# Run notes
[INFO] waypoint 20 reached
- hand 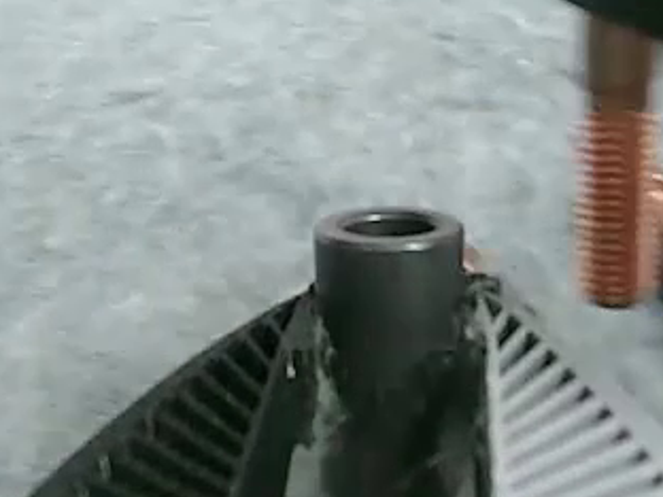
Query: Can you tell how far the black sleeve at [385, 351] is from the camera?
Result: 11.8 centimeters
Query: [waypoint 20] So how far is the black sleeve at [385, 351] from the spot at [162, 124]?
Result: 21.2 centimeters
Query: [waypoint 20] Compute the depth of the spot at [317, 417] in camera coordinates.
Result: 12.6 centimeters
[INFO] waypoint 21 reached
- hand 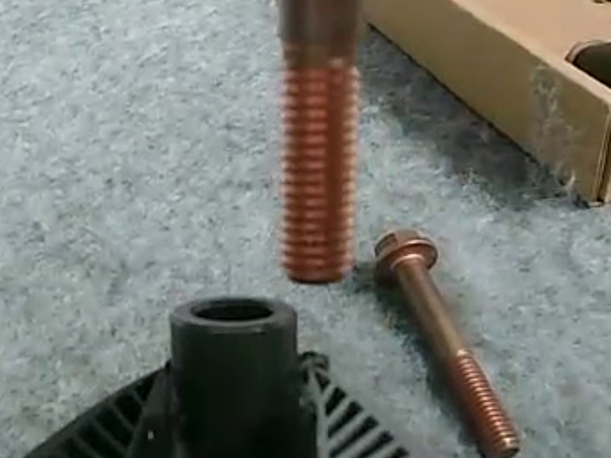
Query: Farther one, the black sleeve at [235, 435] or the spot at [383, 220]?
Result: The spot at [383, 220]
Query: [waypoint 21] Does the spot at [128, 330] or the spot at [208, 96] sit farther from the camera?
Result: The spot at [208, 96]
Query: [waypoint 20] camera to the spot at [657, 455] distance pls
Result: 9.2 centimeters
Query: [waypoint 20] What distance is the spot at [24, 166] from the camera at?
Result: 31.3 centimeters
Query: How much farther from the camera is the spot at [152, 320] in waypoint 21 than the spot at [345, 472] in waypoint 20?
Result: 12.5 centimeters
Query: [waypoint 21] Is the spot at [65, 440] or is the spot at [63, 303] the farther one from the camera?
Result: The spot at [63, 303]
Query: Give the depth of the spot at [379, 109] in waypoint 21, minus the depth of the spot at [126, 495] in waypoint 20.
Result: 22.4 centimeters
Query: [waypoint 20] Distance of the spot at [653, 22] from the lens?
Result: 8.8 centimeters
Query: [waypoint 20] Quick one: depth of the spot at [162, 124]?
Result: 31.3 centimeters
